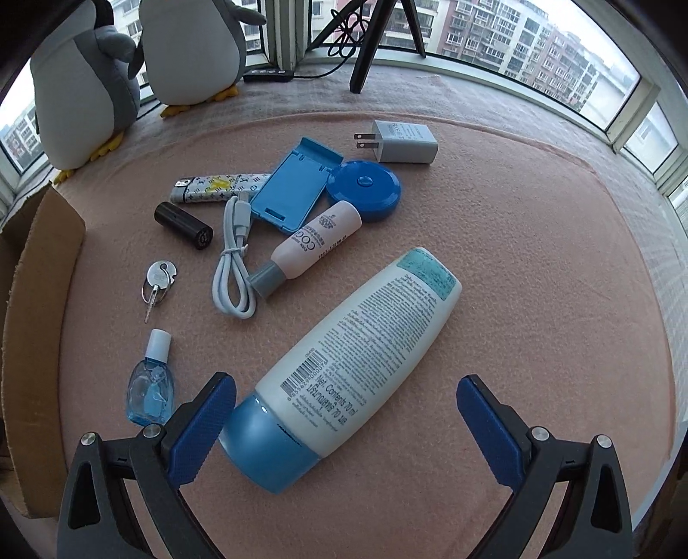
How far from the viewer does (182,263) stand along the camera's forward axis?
0.147m

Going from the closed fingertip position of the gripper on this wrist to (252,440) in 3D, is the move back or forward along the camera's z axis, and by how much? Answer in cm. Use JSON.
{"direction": "back", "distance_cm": 3.9}

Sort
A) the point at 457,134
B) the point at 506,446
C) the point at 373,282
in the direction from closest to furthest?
the point at 506,446, the point at 373,282, the point at 457,134

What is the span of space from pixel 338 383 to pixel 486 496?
120 mm

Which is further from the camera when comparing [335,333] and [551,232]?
[551,232]

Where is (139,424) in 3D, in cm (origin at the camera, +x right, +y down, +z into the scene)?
(-11.1, 6.8, 9.9)

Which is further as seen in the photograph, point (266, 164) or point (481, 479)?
point (266, 164)

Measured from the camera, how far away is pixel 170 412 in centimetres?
11.0

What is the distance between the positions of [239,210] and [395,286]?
0.097 metres

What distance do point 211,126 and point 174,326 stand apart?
21.0 cm

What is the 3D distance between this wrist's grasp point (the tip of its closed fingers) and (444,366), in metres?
0.054

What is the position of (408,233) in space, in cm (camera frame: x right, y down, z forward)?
(4.1, -4.2, 16.5)

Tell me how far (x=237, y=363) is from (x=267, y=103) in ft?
0.859

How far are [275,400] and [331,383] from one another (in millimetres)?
24

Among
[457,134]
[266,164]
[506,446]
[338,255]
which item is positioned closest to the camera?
[506,446]

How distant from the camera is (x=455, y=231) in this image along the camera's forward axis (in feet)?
0.556

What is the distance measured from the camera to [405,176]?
0.608 ft

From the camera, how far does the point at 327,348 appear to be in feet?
0.359

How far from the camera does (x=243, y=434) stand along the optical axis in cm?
9.2

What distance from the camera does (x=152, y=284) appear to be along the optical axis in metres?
0.134

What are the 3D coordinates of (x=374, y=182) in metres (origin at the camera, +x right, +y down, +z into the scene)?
(0.019, -0.076, 0.162)

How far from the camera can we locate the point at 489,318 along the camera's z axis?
5.83 inches

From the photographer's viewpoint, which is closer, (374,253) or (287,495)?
(287,495)

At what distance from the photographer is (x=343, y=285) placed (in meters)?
0.149

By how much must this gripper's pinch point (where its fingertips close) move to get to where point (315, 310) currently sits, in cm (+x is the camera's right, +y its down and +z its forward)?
(-1.7, -3.0, 1.4)

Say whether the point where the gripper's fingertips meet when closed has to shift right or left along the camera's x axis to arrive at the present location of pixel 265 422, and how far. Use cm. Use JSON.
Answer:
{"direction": "left", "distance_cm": 3.3}

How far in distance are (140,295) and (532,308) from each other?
267mm
